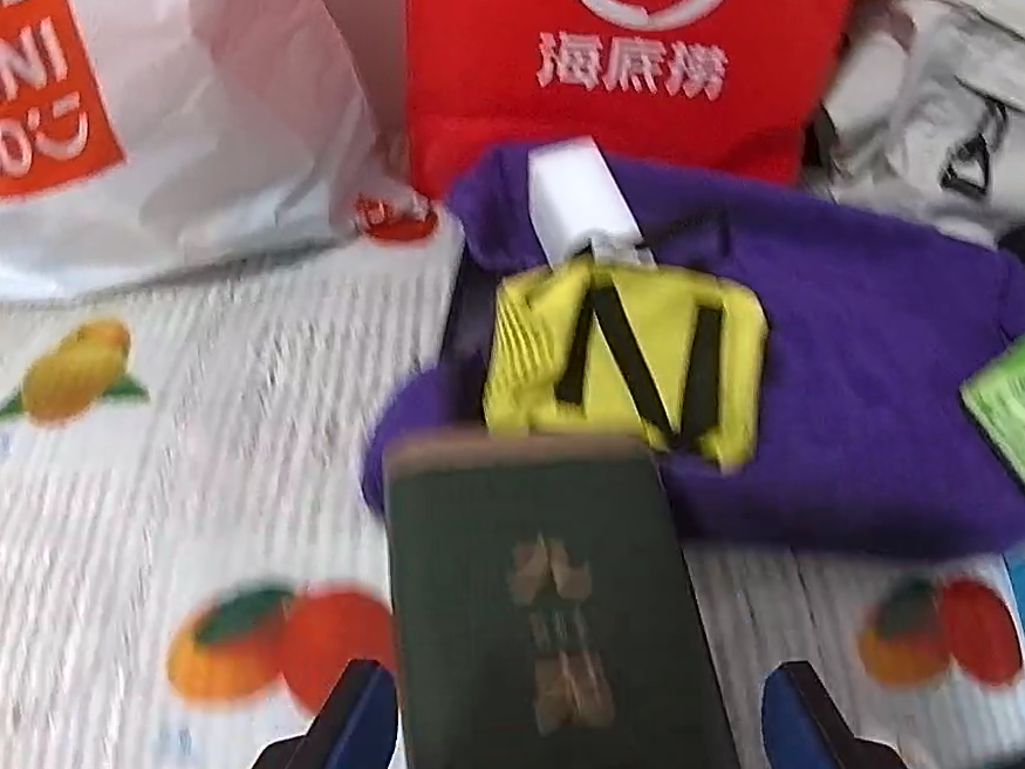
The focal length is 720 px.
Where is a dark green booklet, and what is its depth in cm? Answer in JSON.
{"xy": [562, 699], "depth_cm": 16.3}
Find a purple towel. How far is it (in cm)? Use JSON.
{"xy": [887, 312], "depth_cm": 37.1}
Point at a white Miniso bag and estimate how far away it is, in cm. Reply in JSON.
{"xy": [125, 90], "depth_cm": 20.2}
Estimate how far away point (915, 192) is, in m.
0.37
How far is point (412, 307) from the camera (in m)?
0.32
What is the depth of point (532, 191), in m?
0.30
